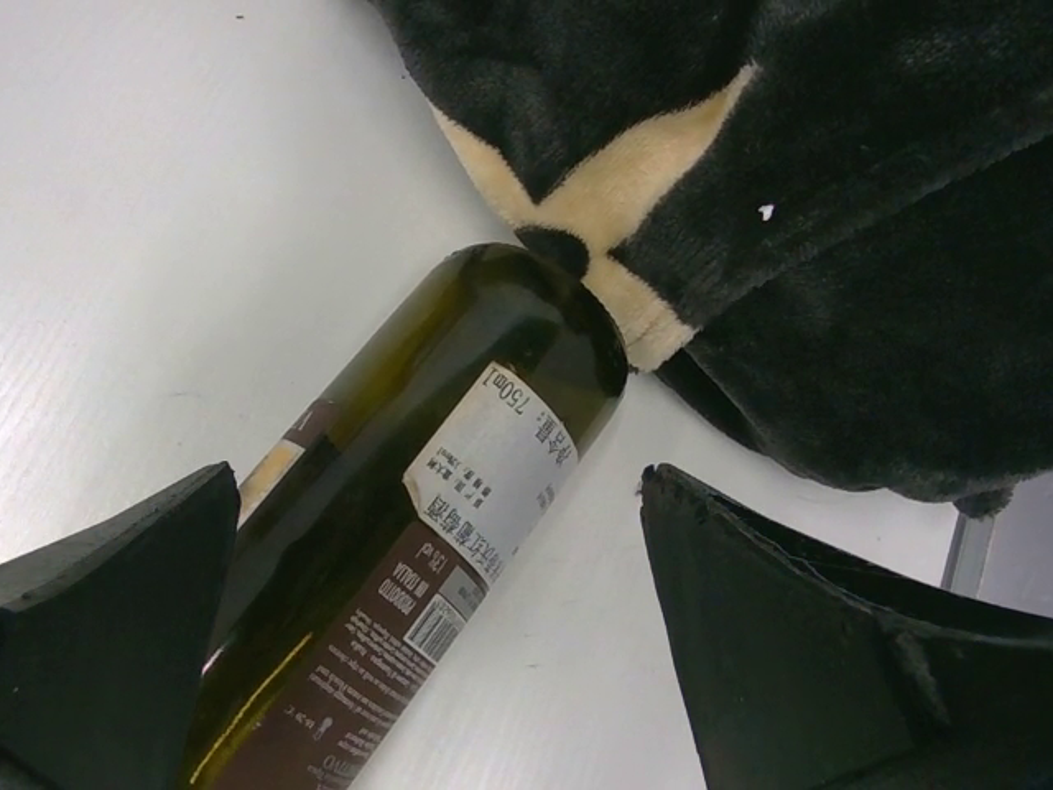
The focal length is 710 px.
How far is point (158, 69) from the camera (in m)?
0.253
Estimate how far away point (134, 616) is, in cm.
9.9
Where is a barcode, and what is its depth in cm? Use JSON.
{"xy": [440, 624], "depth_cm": 18.2}
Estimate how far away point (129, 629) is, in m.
0.098
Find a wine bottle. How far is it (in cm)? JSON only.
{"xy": [402, 489], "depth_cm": 17.9}
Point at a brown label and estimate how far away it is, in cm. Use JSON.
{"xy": [315, 739], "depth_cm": 16.8}
